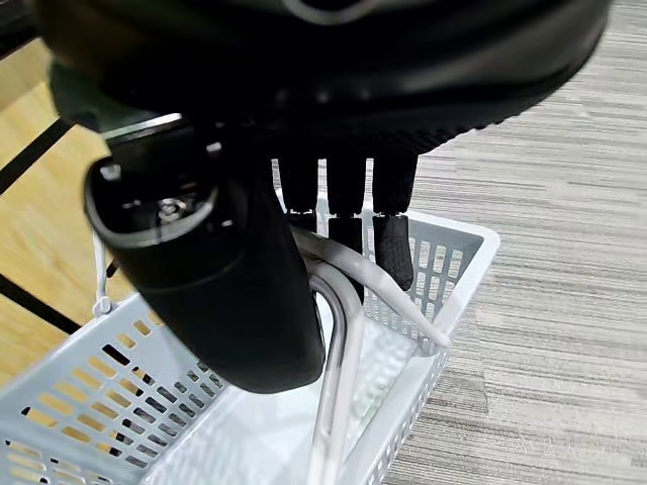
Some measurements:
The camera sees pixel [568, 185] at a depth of 88.8 cm.
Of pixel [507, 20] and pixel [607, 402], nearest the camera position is pixel [507, 20].
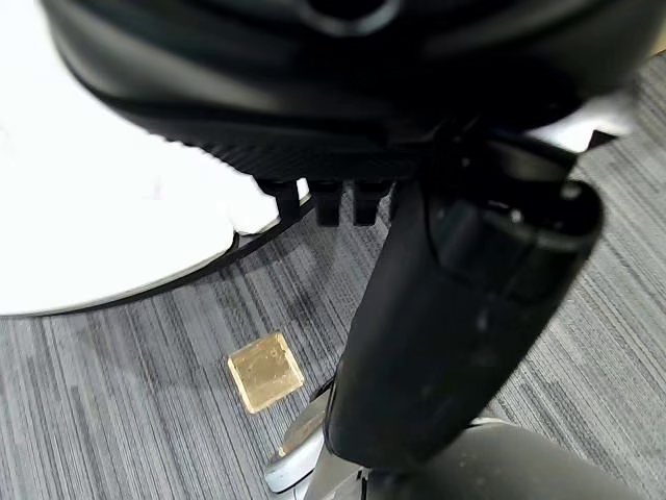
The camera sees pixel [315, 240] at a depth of 70.6 cm.
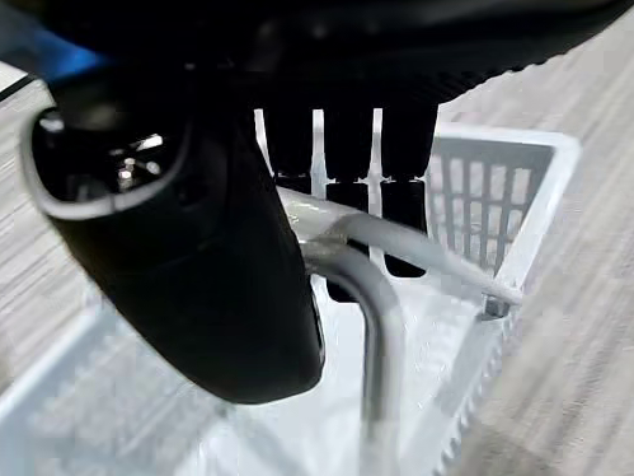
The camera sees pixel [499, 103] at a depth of 100.3 cm.
